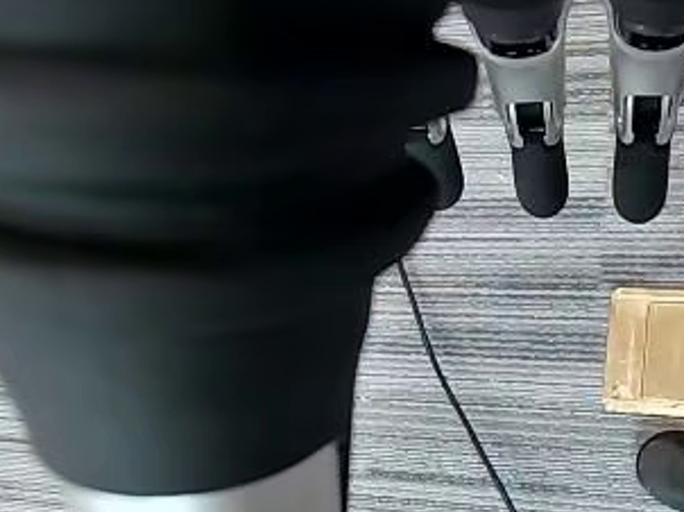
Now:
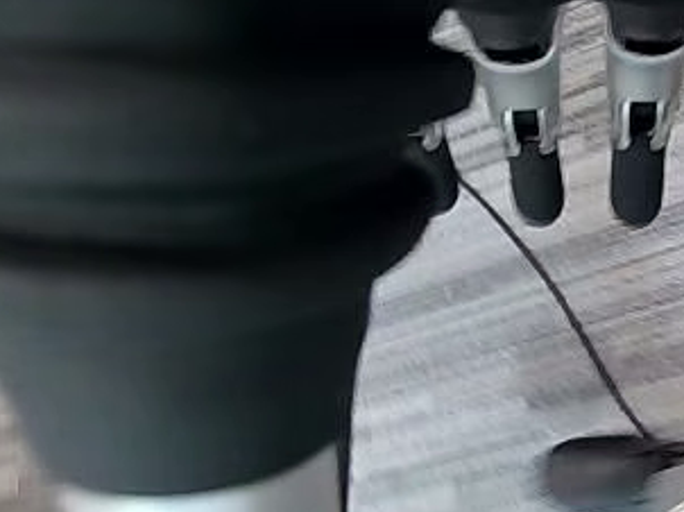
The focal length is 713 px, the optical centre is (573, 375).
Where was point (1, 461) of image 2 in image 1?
out of view
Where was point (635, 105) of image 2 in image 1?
on the gripper
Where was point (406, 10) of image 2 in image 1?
on the gripper
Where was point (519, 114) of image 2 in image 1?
on the gripper
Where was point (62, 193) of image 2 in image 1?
on the gripper
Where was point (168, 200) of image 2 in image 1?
on the gripper
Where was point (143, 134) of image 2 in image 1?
on the gripper
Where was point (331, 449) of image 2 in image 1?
on the gripper
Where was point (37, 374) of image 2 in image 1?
on the gripper
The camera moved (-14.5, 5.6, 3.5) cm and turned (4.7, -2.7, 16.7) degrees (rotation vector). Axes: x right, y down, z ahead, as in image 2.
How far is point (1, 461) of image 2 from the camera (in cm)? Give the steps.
In image 1: out of view, so can't triangulate
Depth by eye ≈ 76.2 cm
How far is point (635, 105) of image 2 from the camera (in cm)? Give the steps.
In image 1: it moves with the camera, so can't triangulate
Depth by eye ≈ 16.1 cm
